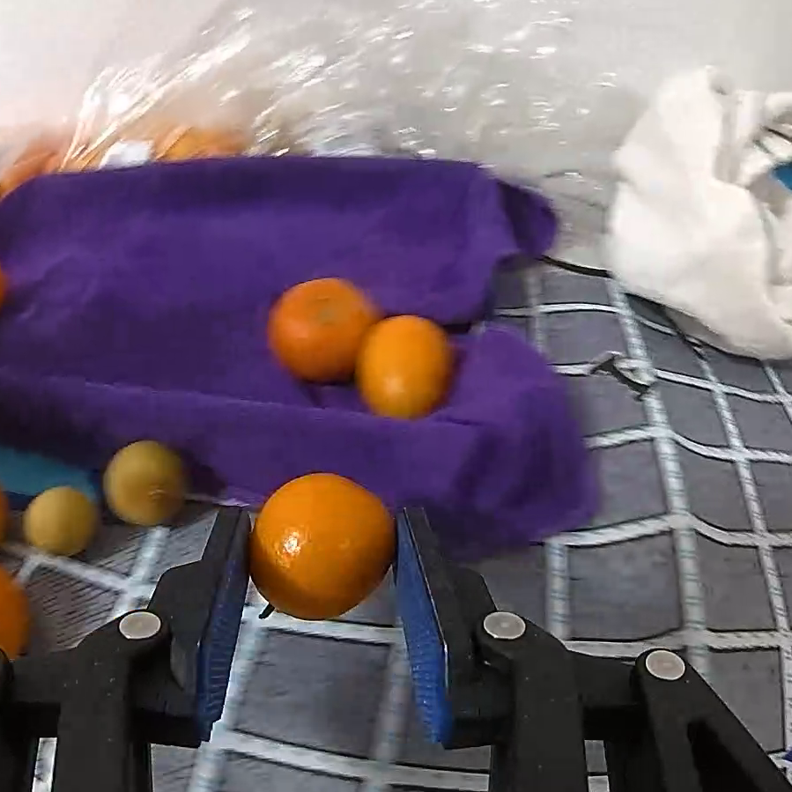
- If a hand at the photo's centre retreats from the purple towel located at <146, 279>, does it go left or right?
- Right.
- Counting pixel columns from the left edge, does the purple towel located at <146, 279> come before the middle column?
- Yes.
